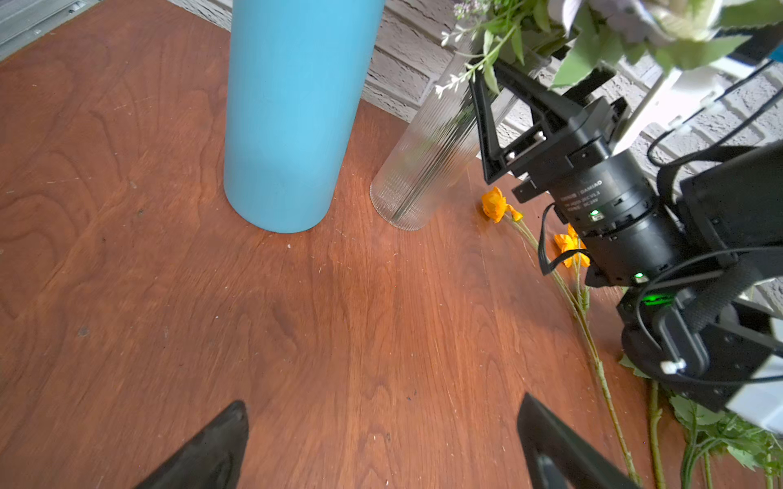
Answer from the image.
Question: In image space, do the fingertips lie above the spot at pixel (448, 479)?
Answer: Yes.

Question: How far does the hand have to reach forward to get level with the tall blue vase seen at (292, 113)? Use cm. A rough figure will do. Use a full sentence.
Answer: Along where the gripper points, the separation between its tips and the tall blue vase seen at (292, 113) is 14cm.

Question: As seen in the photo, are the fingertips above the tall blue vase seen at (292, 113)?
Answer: No.

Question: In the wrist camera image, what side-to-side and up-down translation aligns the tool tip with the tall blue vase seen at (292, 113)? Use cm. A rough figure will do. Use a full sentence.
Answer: Pointing the fingers straight at the tall blue vase seen at (292, 113) calls for a shift of 6cm to the left and 8cm up.

